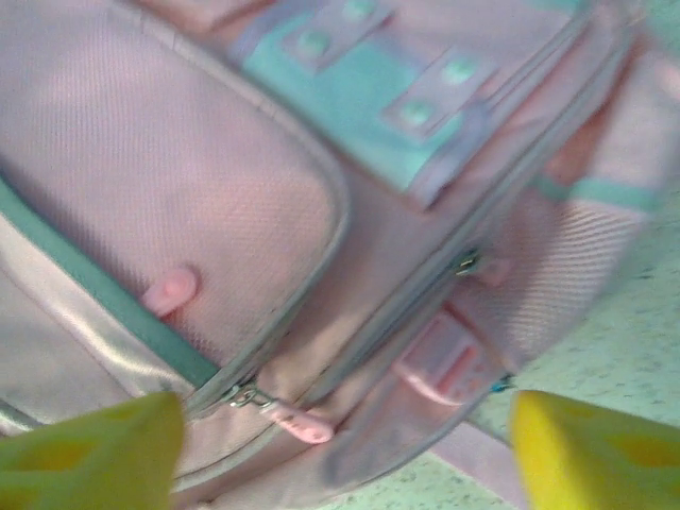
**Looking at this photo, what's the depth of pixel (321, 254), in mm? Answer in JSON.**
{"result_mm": 153}

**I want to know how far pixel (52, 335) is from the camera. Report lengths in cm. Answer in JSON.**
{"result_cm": 14.9}

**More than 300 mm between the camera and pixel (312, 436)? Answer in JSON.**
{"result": false}

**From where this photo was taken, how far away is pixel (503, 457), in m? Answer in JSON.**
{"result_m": 0.220}

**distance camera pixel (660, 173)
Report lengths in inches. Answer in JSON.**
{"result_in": 7.2}

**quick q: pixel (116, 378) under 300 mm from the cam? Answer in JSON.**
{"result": true}

